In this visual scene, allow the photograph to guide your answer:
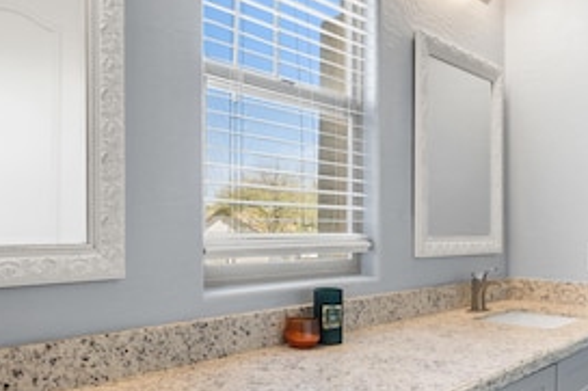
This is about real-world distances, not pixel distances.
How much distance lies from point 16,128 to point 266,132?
0.72 metres

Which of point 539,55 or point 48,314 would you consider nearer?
point 48,314

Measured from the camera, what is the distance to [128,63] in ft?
4.11

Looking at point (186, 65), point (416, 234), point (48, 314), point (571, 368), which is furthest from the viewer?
point (416, 234)

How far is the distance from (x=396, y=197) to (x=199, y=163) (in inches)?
31.6

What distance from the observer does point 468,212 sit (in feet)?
7.48

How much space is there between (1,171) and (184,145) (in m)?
0.41

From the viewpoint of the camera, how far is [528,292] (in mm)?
2451

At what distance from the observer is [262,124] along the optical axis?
5.36ft

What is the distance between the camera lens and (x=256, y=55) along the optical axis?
63.5 inches

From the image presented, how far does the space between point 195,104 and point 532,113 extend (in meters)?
1.71

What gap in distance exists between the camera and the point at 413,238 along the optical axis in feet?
6.58

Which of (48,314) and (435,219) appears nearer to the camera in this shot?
(48,314)

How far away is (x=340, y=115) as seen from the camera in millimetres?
1857

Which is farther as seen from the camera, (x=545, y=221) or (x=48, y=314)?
(x=545, y=221)

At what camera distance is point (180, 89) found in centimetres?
134

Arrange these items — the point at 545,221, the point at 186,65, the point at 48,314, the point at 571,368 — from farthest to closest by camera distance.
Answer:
the point at 545,221 → the point at 571,368 → the point at 186,65 → the point at 48,314

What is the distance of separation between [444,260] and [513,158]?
687 millimetres

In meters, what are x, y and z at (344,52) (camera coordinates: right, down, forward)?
(0.16, -0.45, 1.87)

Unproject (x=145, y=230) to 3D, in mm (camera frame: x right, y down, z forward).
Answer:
(-325, 80, 1261)

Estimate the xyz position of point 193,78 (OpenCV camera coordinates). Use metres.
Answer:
(-0.24, -0.27, 1.37)

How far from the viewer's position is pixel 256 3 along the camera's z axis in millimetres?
1613

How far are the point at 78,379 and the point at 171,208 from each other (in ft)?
1.36
